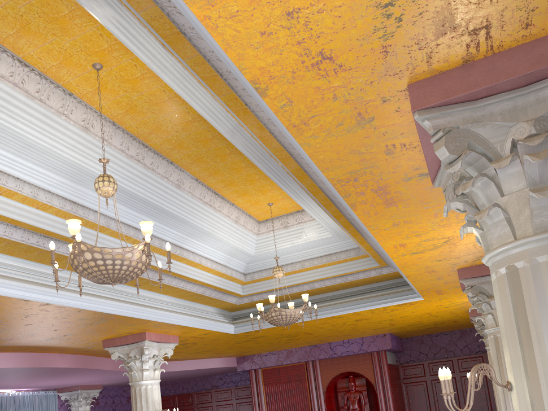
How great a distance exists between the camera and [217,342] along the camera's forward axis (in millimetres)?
11224

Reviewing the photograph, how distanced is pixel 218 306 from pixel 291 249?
83.0 inches

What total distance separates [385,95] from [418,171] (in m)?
1.08

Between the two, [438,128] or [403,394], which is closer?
[438,128]

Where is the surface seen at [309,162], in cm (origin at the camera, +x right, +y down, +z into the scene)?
(24, -28, 346)

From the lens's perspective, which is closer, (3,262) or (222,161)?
(3,262)

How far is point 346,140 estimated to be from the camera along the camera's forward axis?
10.5ft

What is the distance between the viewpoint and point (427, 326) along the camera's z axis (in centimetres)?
1292

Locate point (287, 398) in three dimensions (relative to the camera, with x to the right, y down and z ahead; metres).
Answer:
(0.45, 5.95, 14.27)

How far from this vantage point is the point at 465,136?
8.76ft

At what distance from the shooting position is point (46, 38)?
4.55 metres

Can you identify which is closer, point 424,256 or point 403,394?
point 424,256

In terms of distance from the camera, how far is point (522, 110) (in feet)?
8.59

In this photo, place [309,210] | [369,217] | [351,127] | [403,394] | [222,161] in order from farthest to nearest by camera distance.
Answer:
[403,394] → [309,210] → [222,161] → [369,217] → [351,127]

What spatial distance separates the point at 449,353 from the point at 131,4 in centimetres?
1445

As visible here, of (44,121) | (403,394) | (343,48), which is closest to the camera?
(343,48)

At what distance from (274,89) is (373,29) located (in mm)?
542

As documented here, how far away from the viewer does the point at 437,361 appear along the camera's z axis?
14690 millimetres

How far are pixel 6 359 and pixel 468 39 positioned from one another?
31.5 ft

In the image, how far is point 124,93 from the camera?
5.33m

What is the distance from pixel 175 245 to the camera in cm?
759

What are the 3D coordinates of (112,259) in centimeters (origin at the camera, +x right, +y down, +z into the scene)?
(-131, 43, 393)

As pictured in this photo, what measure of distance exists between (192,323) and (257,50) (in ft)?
23.2
